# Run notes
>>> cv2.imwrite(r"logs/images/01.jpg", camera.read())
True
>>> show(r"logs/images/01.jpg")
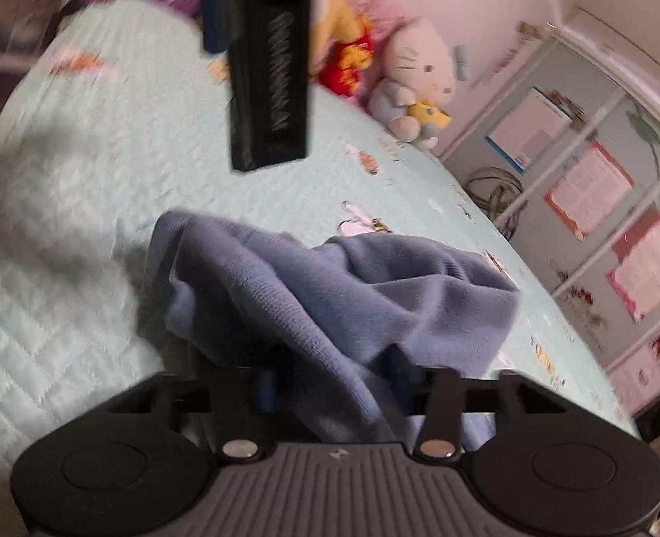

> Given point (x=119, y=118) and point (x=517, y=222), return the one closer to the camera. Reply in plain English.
I'd say point (x=119, y=118).
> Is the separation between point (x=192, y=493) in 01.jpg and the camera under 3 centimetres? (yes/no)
no
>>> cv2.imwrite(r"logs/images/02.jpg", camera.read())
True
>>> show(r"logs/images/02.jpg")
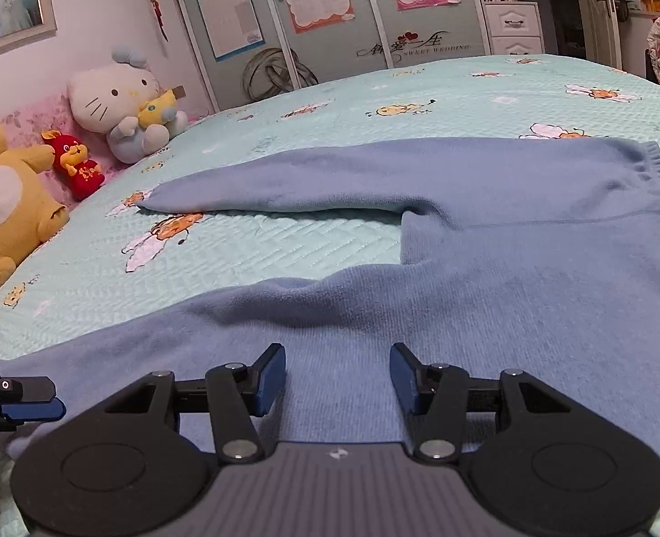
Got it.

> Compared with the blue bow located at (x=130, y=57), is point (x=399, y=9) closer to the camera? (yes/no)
no
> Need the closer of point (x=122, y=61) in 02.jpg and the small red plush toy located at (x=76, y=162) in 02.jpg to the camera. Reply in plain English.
The small red plush toy located at (x=76, y=162) in 02.jpg is closer.
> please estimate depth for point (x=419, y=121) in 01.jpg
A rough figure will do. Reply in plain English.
134 centimetres.
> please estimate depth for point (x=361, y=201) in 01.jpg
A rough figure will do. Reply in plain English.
I'd say 52 centimetres.
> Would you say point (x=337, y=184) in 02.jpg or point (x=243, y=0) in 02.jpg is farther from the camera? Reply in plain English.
Point (x=243, y=0) in 02.jpg lies farther out.
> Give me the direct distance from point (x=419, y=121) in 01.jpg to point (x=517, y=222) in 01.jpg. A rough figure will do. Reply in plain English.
About 133 centimetres, straight-line.
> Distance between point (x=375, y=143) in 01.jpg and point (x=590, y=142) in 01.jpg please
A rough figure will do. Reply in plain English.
They're about 200 centimetres apart.
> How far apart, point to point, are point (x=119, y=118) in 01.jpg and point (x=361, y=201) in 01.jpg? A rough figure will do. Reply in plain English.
Best guess: 37 centimetres.
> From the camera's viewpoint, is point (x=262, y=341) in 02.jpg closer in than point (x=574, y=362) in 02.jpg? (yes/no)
no
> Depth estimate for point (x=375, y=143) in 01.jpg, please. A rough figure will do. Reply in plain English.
Roughly 94 centimetres.
